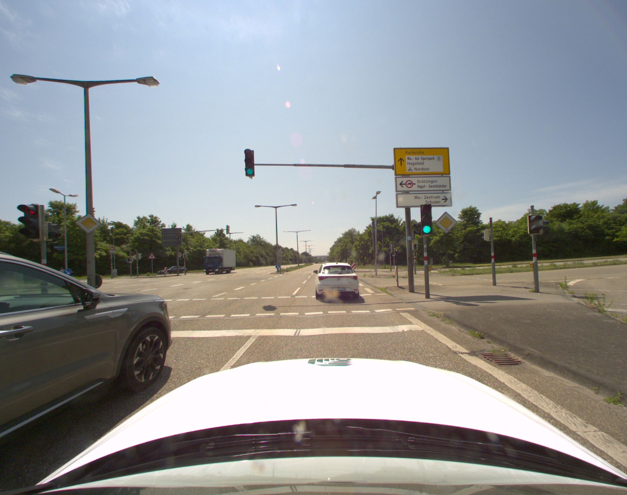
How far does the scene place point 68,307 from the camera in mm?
2511

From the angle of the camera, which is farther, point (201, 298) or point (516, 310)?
point (201, 298)

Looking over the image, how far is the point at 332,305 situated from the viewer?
8.88 m

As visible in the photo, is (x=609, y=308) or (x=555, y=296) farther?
(x=555, y=296)

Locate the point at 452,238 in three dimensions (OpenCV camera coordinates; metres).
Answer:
(21.19, -1.32, 39.60)

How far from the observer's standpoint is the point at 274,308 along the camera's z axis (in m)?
8.53

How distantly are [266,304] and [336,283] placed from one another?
2608 millimetres

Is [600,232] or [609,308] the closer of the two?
[609,308]

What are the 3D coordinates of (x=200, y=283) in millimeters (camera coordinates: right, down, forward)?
(-8508, 2711, 20261)

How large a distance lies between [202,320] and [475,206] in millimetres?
55470

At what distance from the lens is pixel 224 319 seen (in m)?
7.27

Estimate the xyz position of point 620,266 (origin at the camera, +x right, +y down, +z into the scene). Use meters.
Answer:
(27.59, 1.63, 22.47)

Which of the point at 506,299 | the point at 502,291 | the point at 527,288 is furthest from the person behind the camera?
the point at 527,288

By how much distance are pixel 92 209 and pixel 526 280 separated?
68.3m

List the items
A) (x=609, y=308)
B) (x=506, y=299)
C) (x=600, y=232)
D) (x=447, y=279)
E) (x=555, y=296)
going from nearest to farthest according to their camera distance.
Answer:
(x=609, y=308) < (x=506, y=299) < (x=555, y=296) < (x=447, y=279) < (x=600, y=232)

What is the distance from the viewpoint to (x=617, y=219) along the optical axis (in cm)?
5010

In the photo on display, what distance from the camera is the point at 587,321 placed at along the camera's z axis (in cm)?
514

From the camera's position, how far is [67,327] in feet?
7.84

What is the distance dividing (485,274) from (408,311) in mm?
18415

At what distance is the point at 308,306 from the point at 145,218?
64.3 m

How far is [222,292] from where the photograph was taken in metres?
13.7

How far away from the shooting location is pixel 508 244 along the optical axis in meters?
49.1

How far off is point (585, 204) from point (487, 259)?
34192 mm
